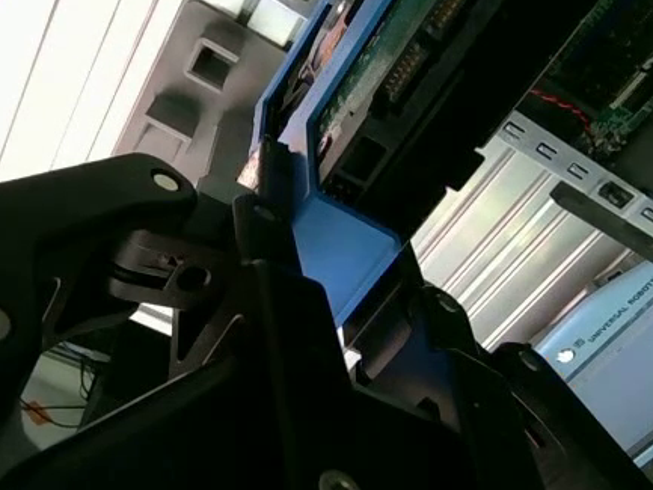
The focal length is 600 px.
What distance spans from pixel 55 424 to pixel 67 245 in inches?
67.22

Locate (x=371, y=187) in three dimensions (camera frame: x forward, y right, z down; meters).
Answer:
(0.130, 0.010, -0.012)

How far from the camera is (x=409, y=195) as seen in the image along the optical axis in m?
0.130

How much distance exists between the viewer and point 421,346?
116mm

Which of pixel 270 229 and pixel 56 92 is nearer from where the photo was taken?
pixel 270 229

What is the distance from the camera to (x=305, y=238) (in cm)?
13.0

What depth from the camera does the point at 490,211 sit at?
1.720ft

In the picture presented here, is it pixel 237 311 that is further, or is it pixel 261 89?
pixel 261 89

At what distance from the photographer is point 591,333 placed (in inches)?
21.74

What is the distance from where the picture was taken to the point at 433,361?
0.109m

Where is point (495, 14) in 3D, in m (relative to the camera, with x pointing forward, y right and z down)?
(0.113, 0.031, -0.043)

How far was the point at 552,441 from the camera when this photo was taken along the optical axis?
0.369ft

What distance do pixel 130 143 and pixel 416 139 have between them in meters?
0.382

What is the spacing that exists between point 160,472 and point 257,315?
2.9 centimetres

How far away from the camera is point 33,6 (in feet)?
1.344

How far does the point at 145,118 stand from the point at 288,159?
0.298 metres

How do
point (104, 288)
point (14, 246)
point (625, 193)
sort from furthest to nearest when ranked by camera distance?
point (625, 193) → point (104, 288) → point (14, 246)

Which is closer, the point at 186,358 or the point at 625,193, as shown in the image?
the point at 186,358

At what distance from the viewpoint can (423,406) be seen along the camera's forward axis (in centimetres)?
10.7

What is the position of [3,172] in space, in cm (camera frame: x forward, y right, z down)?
(47.7, -26.9, -6.0)

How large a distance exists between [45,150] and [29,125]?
23mm

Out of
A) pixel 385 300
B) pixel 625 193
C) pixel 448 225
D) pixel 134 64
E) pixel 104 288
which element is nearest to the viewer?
pixel 104 288

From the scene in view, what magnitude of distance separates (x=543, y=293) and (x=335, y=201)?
493 mm
